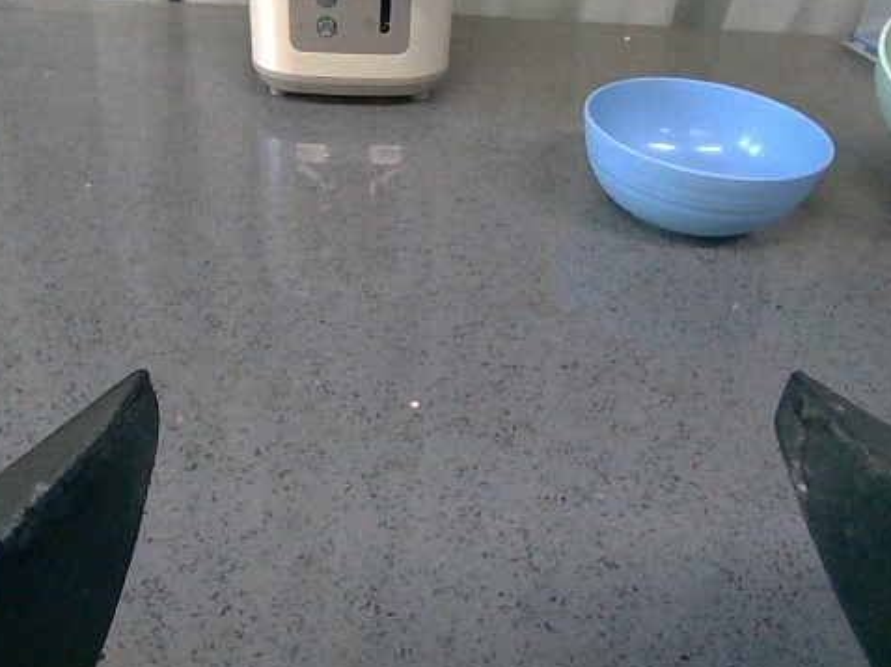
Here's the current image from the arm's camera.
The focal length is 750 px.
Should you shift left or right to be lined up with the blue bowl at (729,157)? Right
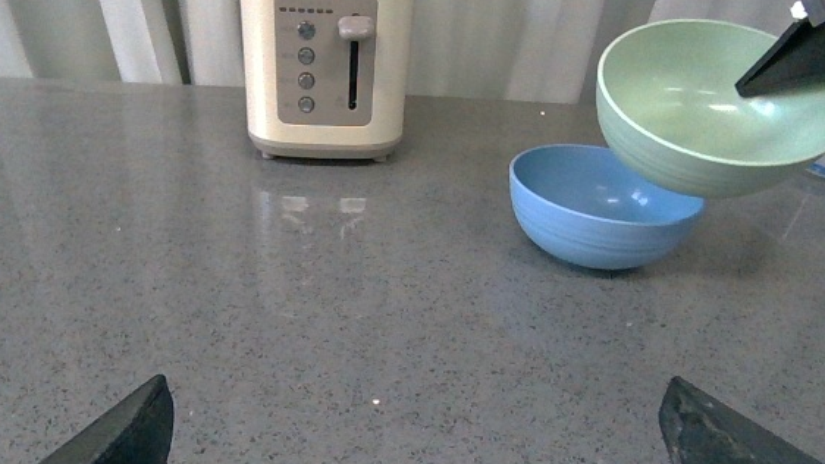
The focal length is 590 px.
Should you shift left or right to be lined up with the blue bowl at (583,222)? Right
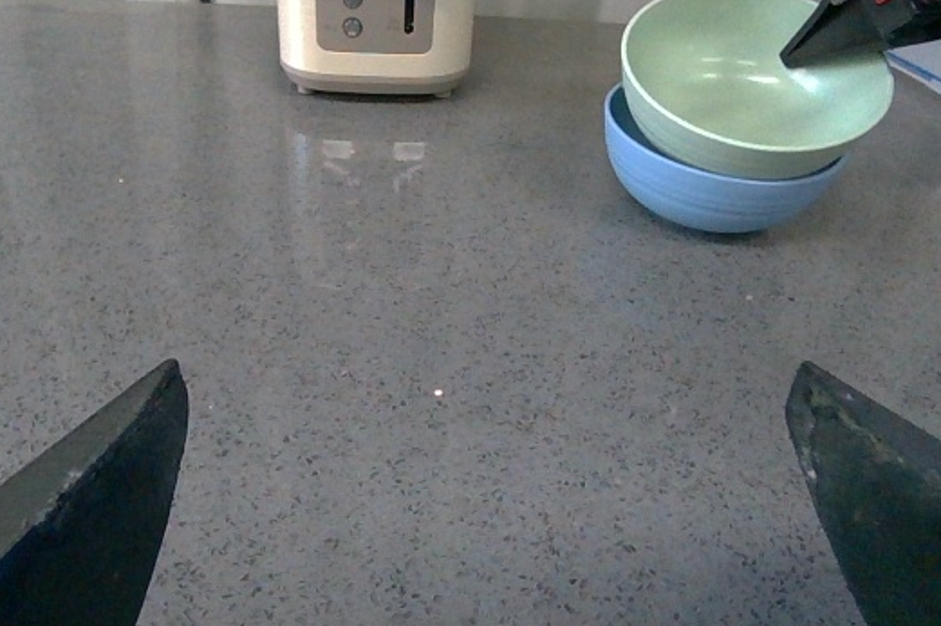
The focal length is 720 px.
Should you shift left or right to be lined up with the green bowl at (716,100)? Right
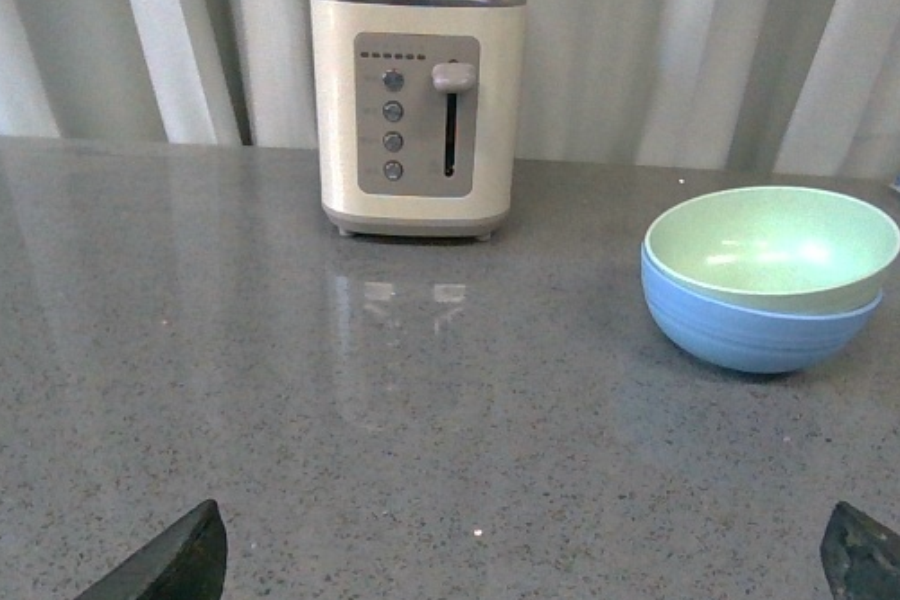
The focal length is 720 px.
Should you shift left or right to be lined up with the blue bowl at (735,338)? Right
